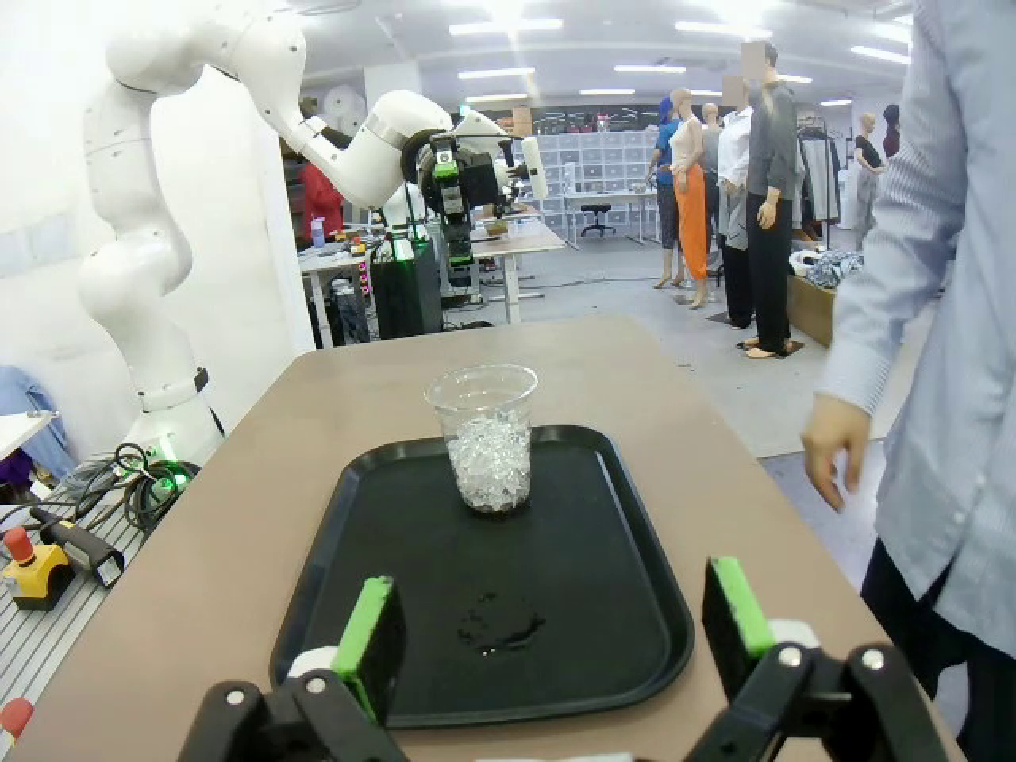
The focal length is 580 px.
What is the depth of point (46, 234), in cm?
176.2
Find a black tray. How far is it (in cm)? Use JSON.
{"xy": [548, 611], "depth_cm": 35.0}
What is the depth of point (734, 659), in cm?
10.2
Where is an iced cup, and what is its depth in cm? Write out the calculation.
Location: (481, 443)
Opposite edges: (481, 365), (481, 511)
Apparent span = 511 - 365 = 146 px
True span ~ 11.8 cm
Distance = focal length * true span / apparent span = 580 * 11.8 / 146 = 46.9 cm
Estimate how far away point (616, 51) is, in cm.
515.2
